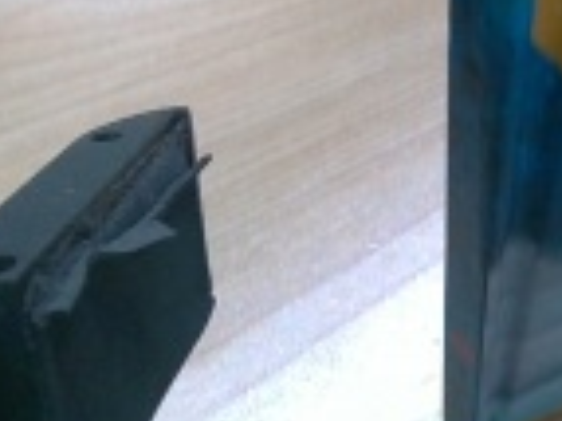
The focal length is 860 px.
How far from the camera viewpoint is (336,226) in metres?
0.194

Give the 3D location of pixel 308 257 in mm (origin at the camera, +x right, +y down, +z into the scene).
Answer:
(7, 10, 191)

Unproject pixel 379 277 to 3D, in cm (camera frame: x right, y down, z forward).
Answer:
(2.2, 1.5, 18.7)

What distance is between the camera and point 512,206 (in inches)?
3.64

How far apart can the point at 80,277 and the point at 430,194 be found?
12.8 centimetres

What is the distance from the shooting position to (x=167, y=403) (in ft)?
0.583

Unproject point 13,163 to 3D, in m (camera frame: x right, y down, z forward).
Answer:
(-0.058, -0.011, 0.210)

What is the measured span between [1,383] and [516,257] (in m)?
0.060

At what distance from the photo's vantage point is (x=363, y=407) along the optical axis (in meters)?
0.173

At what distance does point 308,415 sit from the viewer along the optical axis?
0.173 metres

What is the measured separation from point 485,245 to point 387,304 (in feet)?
0.275

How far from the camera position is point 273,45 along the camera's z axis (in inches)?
8.76

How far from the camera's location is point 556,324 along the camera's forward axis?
13.0 cm

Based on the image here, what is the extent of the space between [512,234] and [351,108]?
0.115 meters

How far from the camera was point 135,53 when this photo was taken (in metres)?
0.225

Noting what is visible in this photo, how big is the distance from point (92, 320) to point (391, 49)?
0.154 metres

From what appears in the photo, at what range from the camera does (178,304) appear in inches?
3.94
